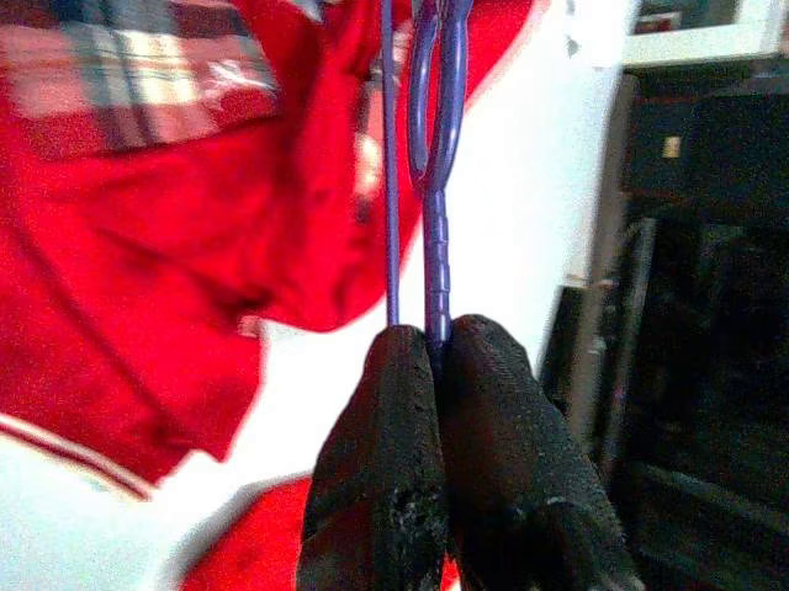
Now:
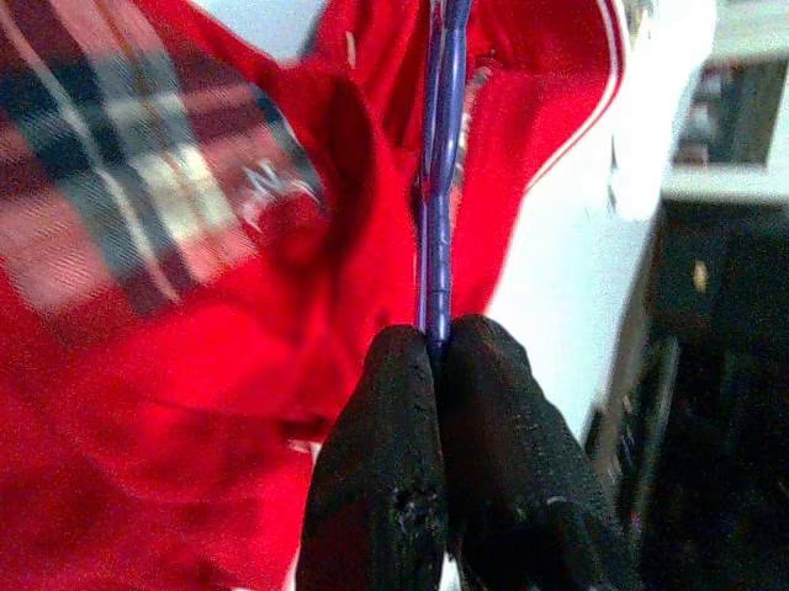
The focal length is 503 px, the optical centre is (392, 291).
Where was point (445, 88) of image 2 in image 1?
moved
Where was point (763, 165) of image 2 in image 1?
[733, 25]
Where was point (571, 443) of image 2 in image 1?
on the gripper
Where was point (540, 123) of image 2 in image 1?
out of view
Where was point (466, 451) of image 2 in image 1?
on the gripper
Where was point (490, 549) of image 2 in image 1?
on the gripper
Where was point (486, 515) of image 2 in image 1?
on the gripper
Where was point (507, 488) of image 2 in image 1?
on the gripper
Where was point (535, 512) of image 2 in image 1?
on the gripper
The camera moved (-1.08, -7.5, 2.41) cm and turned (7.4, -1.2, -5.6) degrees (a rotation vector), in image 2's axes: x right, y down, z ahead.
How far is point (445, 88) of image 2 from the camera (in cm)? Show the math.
Match in image 1: it moved, so can't triangulate
Depth by eye ≈ 9.3 cm
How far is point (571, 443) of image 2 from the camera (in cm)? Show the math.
Match in image 1: it moves with the camera, so can't triangulate
Depth by eye ≈ 6.5 cm
